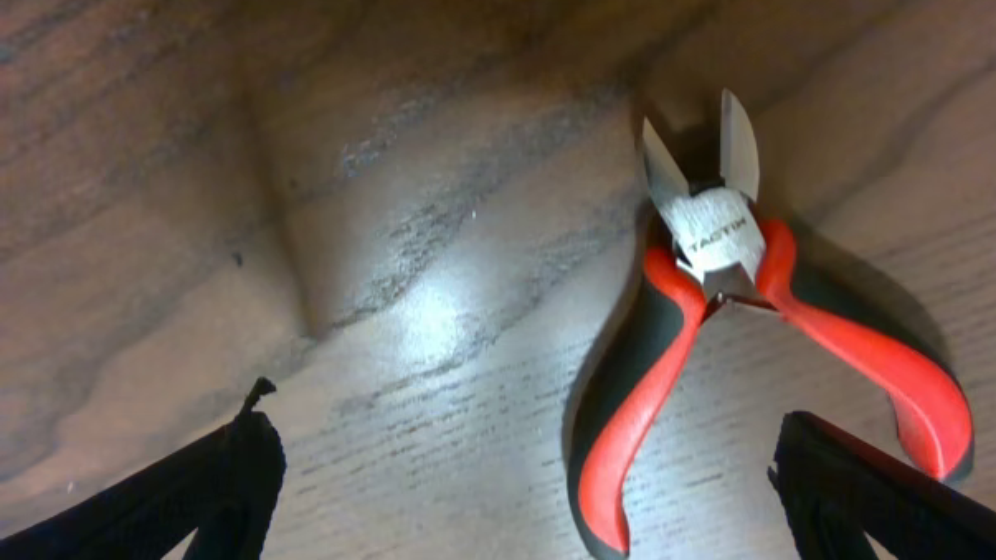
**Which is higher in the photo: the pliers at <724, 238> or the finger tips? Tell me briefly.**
The pliers at <724, 238> is higher in the photo.

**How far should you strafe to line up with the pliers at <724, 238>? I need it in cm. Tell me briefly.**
3.4cm to the right, more or less.

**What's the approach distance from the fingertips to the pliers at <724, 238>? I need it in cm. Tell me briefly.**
1.1cm forward.

